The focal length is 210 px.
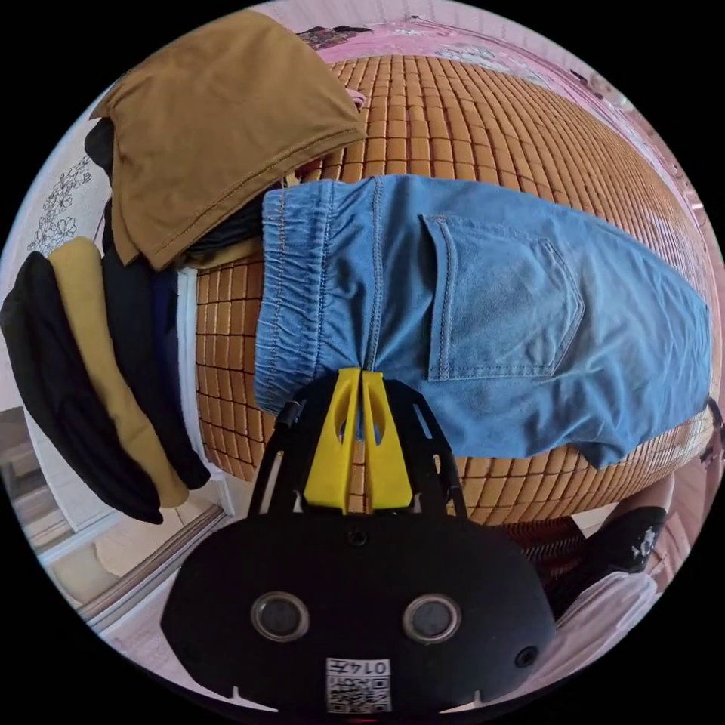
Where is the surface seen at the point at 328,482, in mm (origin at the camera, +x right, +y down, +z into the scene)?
(-12, 37, 64)

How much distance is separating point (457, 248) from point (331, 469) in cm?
14.4

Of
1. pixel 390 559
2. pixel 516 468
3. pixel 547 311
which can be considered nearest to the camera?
pixel 390 559

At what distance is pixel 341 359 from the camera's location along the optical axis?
0.145 meters

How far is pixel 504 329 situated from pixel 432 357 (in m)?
0.054

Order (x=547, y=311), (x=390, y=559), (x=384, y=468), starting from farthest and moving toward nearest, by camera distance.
(x=547, y=311), (x=384, y=468), (x=390, y=559)

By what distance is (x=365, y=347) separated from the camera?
5.60 inches

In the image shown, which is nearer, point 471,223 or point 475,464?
point 471,223

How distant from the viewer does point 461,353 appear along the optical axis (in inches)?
5.26

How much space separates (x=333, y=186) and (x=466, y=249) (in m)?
0.107

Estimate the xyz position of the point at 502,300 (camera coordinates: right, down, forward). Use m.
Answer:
(0.091, -0.046, 0.120)

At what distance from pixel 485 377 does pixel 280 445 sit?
0.130 metres

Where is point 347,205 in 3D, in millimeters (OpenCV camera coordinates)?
(-14, -119, 127)

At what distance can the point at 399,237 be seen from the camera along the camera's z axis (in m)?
0.128

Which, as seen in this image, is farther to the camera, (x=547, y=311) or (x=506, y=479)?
(x=506, y=479)

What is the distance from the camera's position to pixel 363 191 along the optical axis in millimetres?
123

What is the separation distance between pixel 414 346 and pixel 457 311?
0.120 ft

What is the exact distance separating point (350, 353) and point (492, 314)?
0.099 meters

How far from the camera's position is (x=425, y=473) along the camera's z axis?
0.067 m

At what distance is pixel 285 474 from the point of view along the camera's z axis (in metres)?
0.065

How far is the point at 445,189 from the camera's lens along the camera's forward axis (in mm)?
117

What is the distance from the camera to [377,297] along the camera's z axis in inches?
5.41
